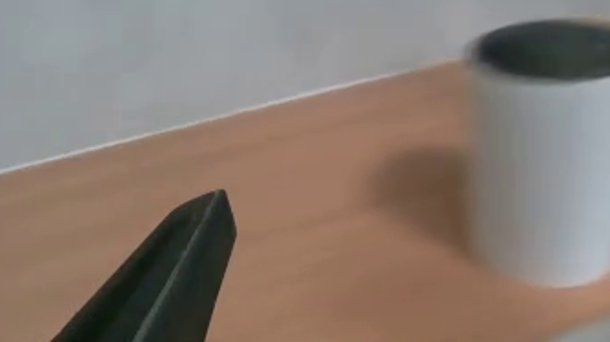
Quick one: depth of pixel <390, 26>? Measure in inches. A rough figure will do. Tell me briefly. -> The z-distance from the camera to pixel <390, 26> is 38 in.
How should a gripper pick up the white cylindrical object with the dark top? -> Grasp it gently around its sides and keep it upright while lifting.
Pixel <556, 40> is how far from the camera? Measure in inches. A rough figure will do. Answer in a sentence. -> In this image, the depth of pixel <556, 40> is roughly 19 in.
The spot located at <556, 153> — depth? Measure in inches. A rough figure will do. Answer in a sentence. -> The spot located at <556, 153> has a depth from the camera of 18 in.
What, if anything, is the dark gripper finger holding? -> Nothing
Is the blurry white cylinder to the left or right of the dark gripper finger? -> Right
How far from the camera would you say pixel <55, 175> is? Measure in inches. A rough figure will do. Tell me briefly. -> Looking through the camera, pixel <55, 175> is about 35 in away.
